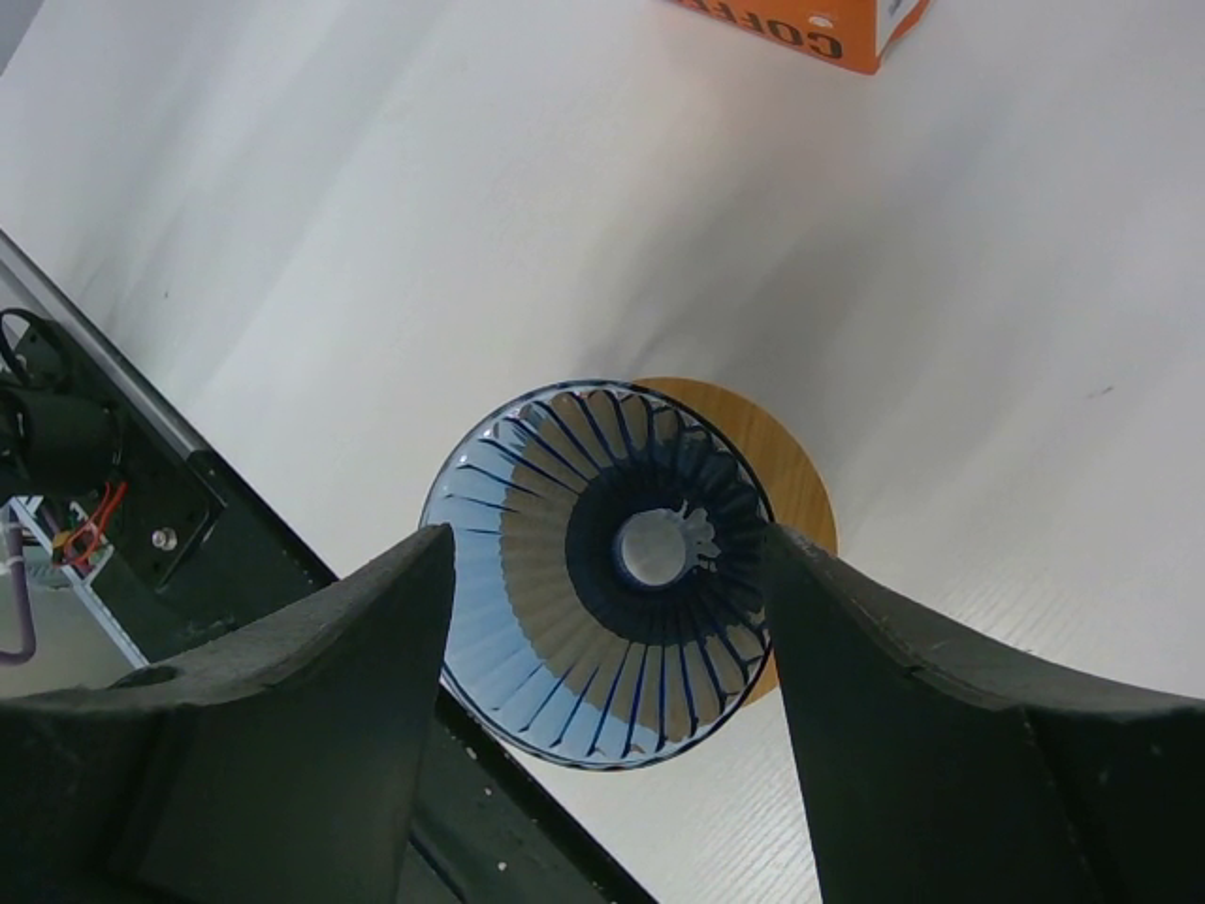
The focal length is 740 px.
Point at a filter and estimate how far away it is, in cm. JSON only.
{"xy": [663, 503], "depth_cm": 23.9}
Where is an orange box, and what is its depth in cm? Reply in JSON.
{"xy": [848, 32], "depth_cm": 31.4}
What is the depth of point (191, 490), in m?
0.442
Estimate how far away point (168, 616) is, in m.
0.448
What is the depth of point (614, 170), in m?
0.380
